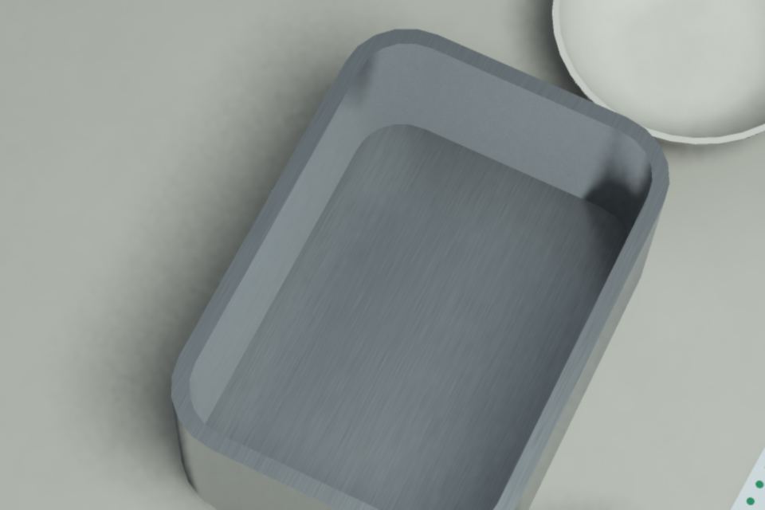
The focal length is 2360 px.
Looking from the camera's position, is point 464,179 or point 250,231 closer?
point 250,231

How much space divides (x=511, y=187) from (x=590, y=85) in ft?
0.195

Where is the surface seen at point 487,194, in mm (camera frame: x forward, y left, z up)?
(1066, -47, 28)

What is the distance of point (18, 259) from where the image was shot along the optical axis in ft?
3.445

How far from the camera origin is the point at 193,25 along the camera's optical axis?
1.101m

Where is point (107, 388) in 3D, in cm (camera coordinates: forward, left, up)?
(102.6, 12.0, -5.8)

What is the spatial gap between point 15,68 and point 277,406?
20.7 centimetres

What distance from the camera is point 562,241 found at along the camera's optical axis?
41.62 inches

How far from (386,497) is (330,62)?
214mm

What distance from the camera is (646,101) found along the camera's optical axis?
3.563ft

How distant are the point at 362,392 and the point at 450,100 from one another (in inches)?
5.32

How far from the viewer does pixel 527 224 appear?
106.0 cm

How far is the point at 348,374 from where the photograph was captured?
3.374 feet

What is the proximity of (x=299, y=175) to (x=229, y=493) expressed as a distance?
0.444ft

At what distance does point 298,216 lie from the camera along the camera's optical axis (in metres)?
1.015

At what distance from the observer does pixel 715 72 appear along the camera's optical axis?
1.093m

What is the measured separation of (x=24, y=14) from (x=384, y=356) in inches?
9.45

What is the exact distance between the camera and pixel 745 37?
1.101 meters

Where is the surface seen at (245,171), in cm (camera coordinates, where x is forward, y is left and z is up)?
(107.1, 6.2, 3.8)
